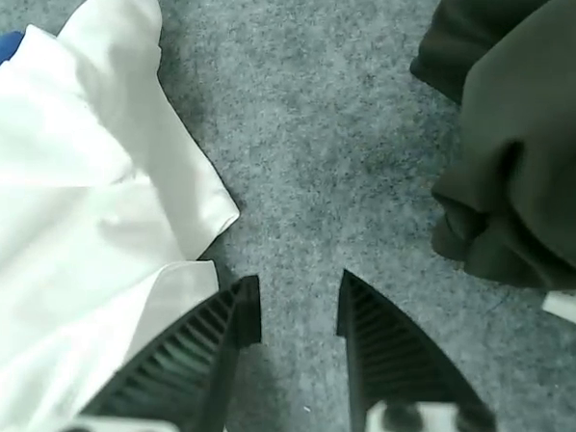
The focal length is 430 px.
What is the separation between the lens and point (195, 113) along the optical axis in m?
0.210

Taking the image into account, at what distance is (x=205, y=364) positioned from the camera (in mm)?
94

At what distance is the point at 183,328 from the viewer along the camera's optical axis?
0.106m

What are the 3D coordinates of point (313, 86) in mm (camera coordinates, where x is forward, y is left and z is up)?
(196, -12, 58)

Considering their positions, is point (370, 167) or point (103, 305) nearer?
point (103, 305)

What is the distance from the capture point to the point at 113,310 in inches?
5.96

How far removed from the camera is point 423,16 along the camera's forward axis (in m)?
0.186

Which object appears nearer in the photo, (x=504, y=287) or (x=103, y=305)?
(x=103, y=305)

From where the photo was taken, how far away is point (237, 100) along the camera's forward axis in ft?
0.670

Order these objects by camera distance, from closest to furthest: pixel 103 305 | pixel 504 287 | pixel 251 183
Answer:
pixel 103 305
pixel 504 287
pixel 251 183

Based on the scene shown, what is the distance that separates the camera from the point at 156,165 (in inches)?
7.63

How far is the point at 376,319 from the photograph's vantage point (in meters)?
0.108

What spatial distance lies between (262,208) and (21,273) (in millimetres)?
97

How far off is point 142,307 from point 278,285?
66 millimetres

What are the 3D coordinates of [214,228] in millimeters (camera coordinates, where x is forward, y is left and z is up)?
(200, 34, -6)

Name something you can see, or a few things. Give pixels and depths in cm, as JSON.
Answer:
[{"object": "small label", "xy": [568, 304], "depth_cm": 17.2}, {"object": "white shirt", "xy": [65, 202], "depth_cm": 15.7}]

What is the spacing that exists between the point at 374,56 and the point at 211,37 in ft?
0.256

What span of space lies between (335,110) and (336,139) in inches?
0.51
